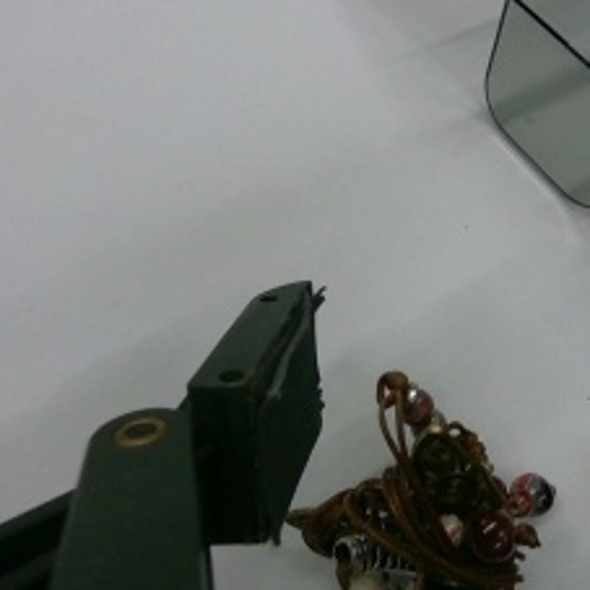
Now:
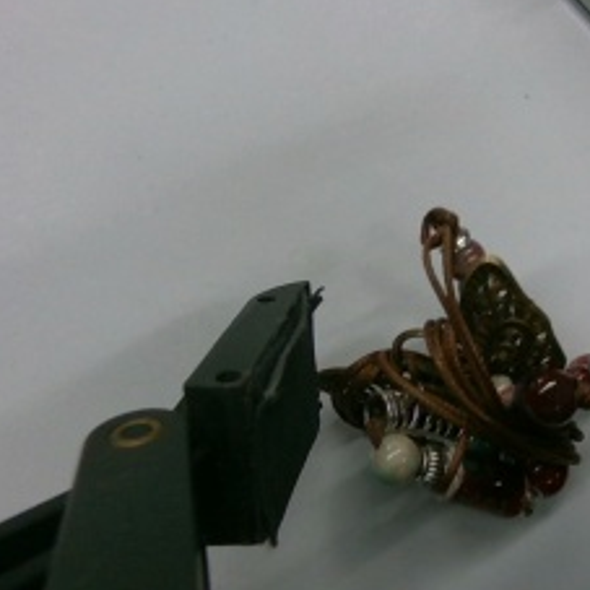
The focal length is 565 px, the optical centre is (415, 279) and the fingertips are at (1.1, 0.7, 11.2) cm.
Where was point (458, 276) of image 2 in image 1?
[410, 424]
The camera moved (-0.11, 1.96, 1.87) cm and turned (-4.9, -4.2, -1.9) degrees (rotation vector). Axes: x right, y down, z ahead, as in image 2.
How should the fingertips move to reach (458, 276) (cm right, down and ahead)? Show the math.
In image 1: (410, 424)
Lens distortion: small
Corrected for the turn = (410, 424) rotated by (4.9, 4.2, 1.9) degrees = (447, 374)
Parallax in y = 374 - 276 = 98 px
Pixels from centre = 374 - 279 = 95 px
Depth = (focal length * move down - pixels from centre * move ahead) / parallax = (565 * 1.96 - 95 * 1.87) / 98 = (1107.4 - 177.65) / 98 = 929.75 / 98 = 9.5 cm
Right of the camera = (x - centre x) * depth / focal length = (458 - 415) * 9.5 / 565 = 0.7 cm
Down from the camera = (y - centre y) * depth / focal length = (276 - 279) * 9.5 / 565 = -0.1 cm
Offset = (right, down, depth) - fingertips = (0.7, -0.1, 9.5) - (1.1, 0.7, 11.2) = (-0.4, -0.8, -1.7) cm
If I closed now, would that point be between the fingertips? maybe
